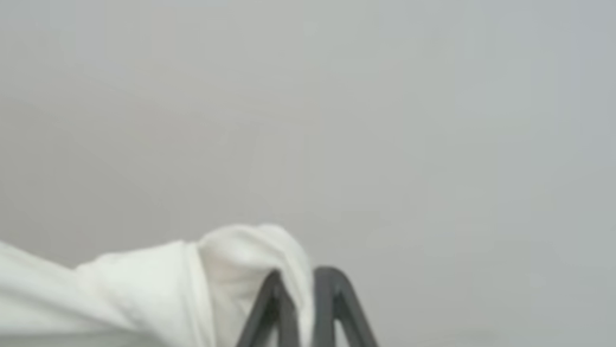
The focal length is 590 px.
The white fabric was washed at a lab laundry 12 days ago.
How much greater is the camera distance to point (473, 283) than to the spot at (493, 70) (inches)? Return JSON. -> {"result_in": 3.1}
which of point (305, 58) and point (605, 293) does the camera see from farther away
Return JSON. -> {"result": "point (605, 293)"}
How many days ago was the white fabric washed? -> 12 days ago.
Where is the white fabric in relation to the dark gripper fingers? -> The white fabric is next to the gripper fingers, with part of it draped between them.
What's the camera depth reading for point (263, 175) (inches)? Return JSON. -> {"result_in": 19.5}
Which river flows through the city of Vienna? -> The Danube flows through Vienna.
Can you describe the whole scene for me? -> A piece of white fabric extends in from the left and folds over near two dark gripper fingers at the bottom of the view. Behind it is a plain, pale grey surface with no other clear objects. The picture is rather blurry.
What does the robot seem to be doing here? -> It seems to be handling a piece of cloth with its gripper.
